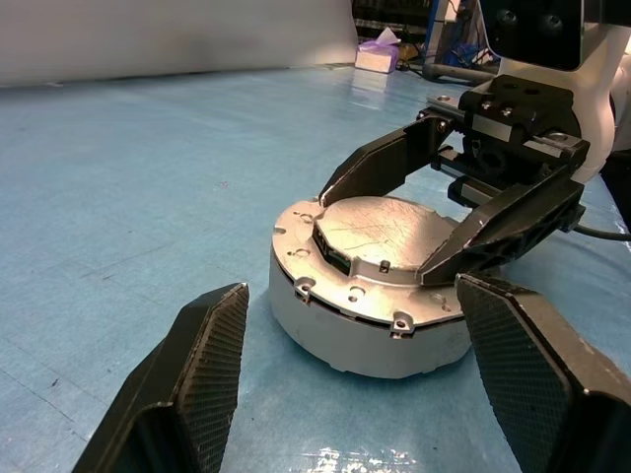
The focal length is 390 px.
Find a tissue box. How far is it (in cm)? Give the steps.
Pixel: (380, 58)
Opposite edges: (357, 52), (397, 61)
Size in pixels = √((397 − 357)² + (61 − 52)²) = 41 px
True size ≈ 10.8 cm
Depth = focal length × true size / size in pixels = 390 × 10.8 / 41 = 102.7 cm
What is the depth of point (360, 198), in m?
0.175
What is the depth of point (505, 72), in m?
0.180
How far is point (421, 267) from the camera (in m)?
0.132
